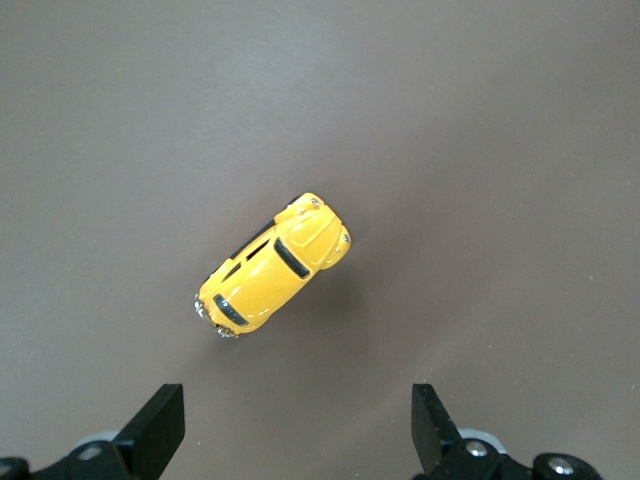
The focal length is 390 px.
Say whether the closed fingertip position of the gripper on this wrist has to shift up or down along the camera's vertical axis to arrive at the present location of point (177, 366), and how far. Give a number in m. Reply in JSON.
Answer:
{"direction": "down", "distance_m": 0.024}

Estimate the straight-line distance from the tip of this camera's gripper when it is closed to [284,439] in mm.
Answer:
155

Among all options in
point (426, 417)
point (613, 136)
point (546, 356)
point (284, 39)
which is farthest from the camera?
point (546, 356)

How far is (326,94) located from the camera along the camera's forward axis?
24.6 cm

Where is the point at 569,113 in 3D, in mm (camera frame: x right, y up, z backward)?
(168, 89, -262)

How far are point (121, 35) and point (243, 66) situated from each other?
73mm

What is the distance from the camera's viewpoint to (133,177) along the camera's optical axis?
0.804 feet

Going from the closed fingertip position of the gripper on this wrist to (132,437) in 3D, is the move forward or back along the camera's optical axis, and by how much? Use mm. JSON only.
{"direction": "back", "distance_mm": 50}

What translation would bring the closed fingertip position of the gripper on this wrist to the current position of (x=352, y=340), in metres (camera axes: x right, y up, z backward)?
(0.032, -0.007, -0.117)

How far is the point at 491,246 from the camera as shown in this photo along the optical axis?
0.276 meters

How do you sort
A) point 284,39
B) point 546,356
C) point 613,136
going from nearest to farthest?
point 284,39
point 613,136
point 546,356

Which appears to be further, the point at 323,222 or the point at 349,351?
the point at 349,351

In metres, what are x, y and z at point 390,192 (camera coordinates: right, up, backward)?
(0.046, 0.035, -0.262)

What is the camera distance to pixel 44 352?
262 millimetres

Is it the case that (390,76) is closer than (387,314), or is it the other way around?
(390,76)

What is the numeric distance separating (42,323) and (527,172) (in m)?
0.347

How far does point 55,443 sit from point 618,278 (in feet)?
1.417

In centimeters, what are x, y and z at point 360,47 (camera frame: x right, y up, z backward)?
(2.3, 12.3, -24.2)

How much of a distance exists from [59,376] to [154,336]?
72 millimetres

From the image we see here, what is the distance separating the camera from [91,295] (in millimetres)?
258

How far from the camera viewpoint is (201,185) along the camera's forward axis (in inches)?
9.85

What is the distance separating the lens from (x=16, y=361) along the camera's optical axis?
26.2cm

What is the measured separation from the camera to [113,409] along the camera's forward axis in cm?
27.5

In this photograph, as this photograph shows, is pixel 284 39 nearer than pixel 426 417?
No

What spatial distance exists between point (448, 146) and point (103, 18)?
22.6 centimetres

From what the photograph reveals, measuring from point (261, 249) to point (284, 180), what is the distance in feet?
0.169

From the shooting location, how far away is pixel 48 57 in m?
0.227
